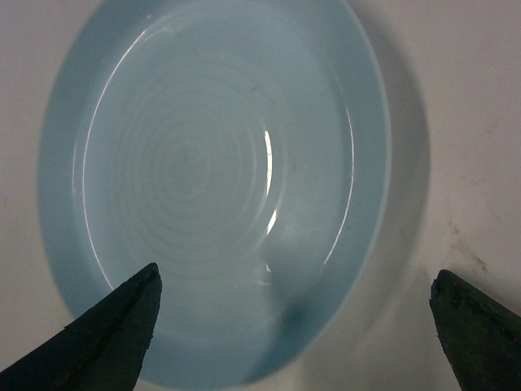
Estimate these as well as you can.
sideways and up-down gripper shift to the blue tray at [216, 188] - 3 centimeters left / 0 centimeters up
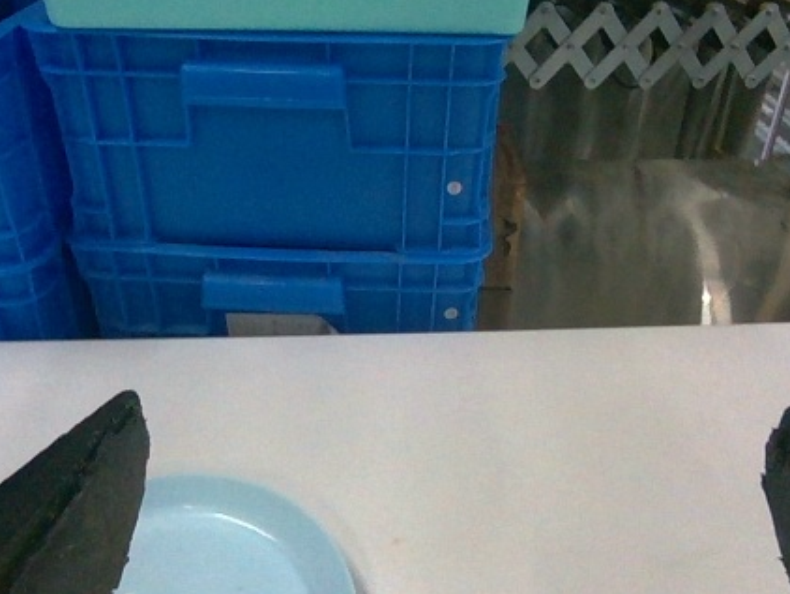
sideways and up-down gripper shift to the blue tray at [236, 593] - 8 centimeters left / 25 centimeters down
